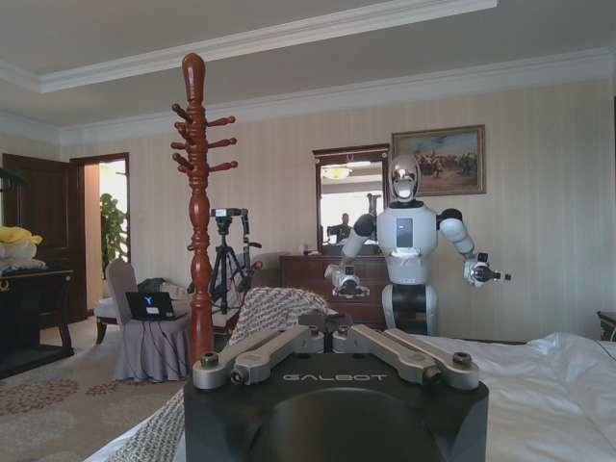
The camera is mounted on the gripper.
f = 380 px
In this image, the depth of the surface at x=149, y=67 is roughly 3.17 metres.
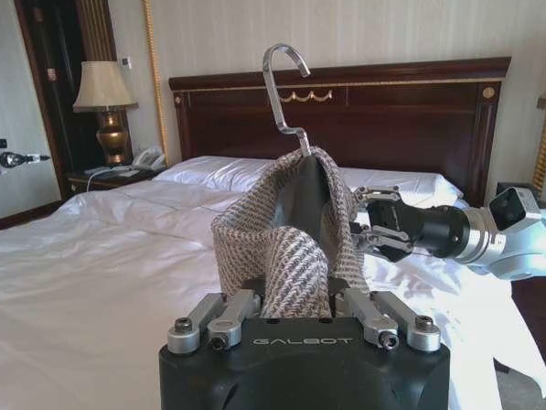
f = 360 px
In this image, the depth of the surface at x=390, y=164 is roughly 1.91 metres.
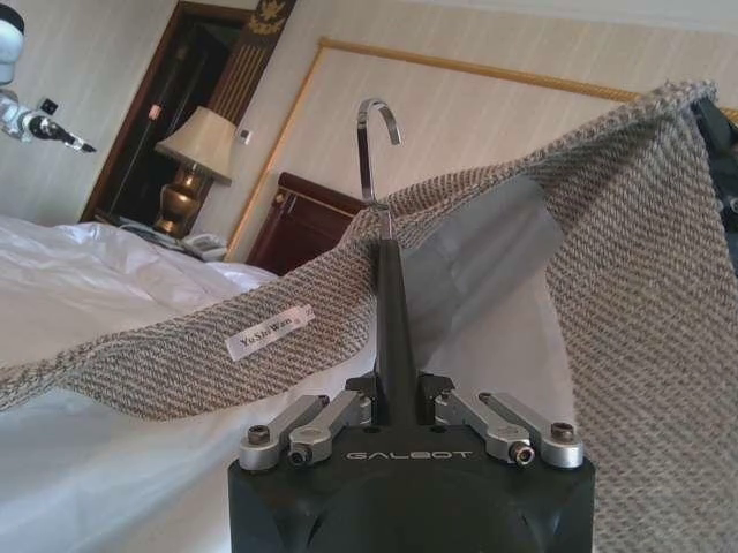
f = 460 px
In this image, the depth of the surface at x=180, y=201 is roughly 2.48 metres.
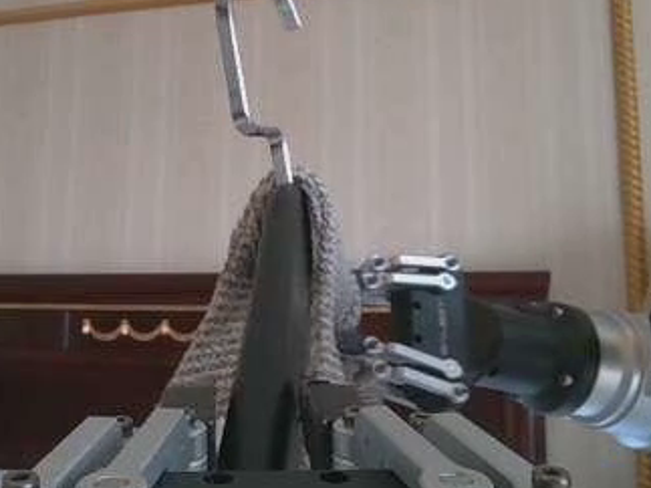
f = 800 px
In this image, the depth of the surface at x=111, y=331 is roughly 2.02 metres.
